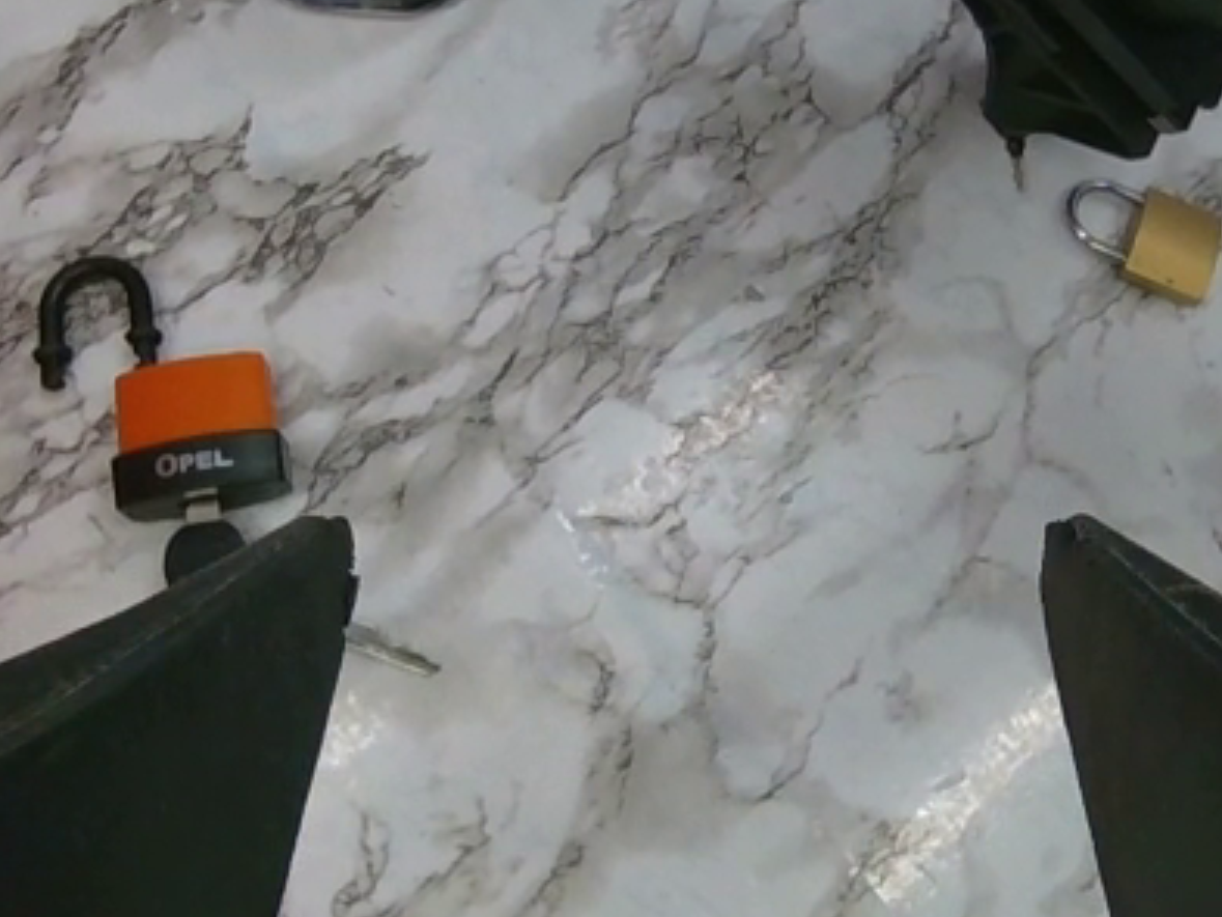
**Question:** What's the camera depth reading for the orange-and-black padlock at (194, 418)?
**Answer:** Around 34.4 cm.

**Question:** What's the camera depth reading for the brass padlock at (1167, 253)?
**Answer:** Around 43.5 cm.

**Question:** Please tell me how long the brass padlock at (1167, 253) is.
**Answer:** Around 5.5 cm.

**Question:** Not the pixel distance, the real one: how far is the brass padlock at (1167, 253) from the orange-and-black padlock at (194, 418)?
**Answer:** Around 32.5 cm.

